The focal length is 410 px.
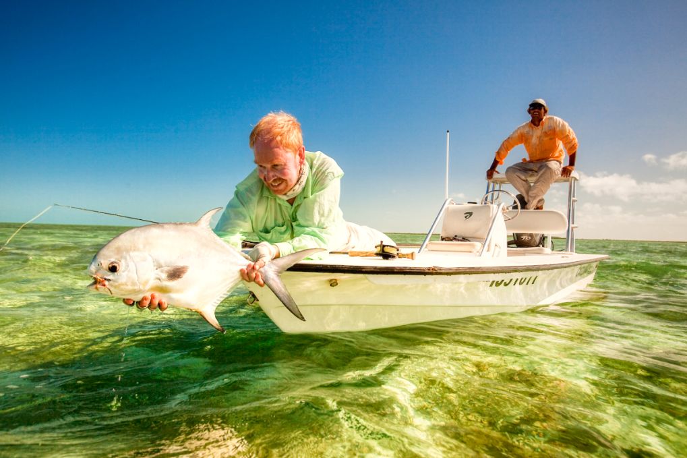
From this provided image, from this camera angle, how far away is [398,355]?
11.1ft

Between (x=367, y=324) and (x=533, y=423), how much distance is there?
1734 millimetres

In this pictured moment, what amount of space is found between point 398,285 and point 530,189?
4.65m

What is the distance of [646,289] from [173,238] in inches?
380

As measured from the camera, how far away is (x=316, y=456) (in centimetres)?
188

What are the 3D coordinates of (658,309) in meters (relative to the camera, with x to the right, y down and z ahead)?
(4.75, 1.22, 6.16)

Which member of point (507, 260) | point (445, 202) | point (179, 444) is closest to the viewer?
point (179, 444)

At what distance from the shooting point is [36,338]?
3.82 meters

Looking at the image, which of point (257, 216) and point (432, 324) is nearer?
point (257, 216)

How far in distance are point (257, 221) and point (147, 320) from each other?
247cm

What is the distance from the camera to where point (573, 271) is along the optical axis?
20.1ft

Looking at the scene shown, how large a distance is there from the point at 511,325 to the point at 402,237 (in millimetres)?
60008

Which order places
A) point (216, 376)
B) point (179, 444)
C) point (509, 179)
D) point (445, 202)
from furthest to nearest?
point (509, 179)
point (445, 202)
point (216, 376)
point (179, 444)

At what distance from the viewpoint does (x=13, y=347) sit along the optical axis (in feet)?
11.6

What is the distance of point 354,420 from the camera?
2.22 metres

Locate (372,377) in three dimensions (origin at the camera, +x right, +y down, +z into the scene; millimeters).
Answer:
(206, 1054, 2902)

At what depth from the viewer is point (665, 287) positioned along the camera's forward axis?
28.9 feet

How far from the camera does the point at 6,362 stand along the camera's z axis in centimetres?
319

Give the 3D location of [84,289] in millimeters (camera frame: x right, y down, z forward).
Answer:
(-4201, 974, 6625)

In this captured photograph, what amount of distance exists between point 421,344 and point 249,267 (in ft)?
6.53

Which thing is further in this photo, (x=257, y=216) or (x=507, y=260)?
(x=507, y=260)

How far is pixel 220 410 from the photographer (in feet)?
7.62
